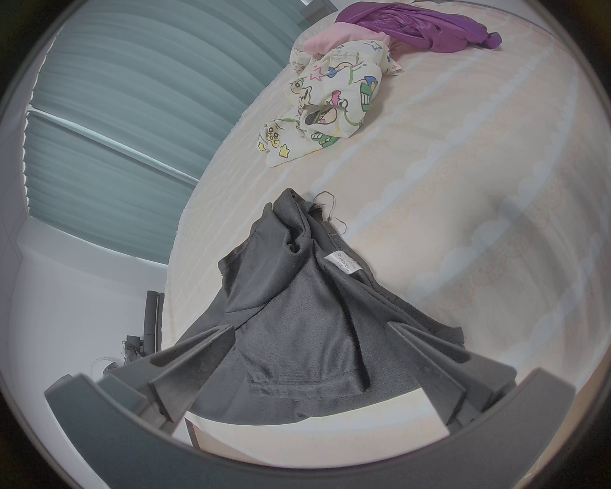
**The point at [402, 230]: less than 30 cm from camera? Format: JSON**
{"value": true}

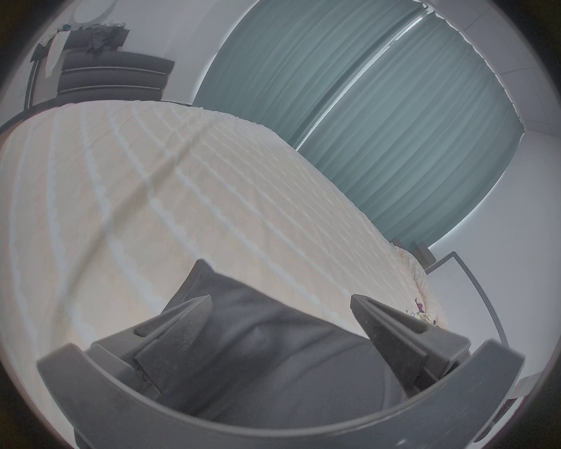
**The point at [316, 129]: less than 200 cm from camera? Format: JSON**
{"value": true}

